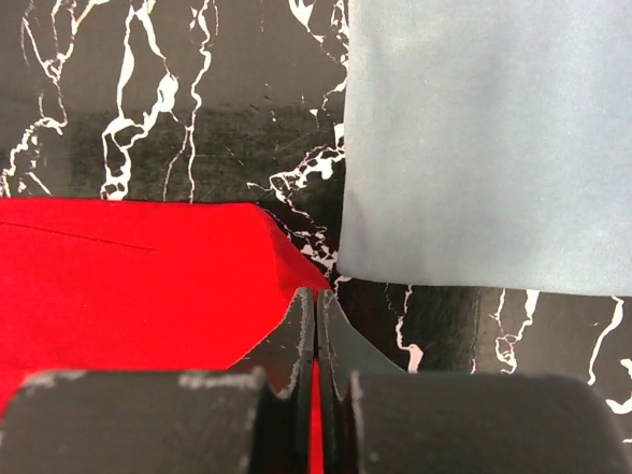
What's the distance from my viewpoint to the spot at pixel x=170, y=98? 23.8 cm.
I want to know how far the spot at pixel x=348, y=97 is from the camera. 20.1 cm.
What's the range from the camera to the spot at pixel x=573, y=327? 21.6 cm.
From this vantage point, how far off is the spot at pixel x=106, y=350? 25.1 cm.
Where along the depth axis is the spot at pixel x=143, y=48, counting from the camera? 23.9 cm.
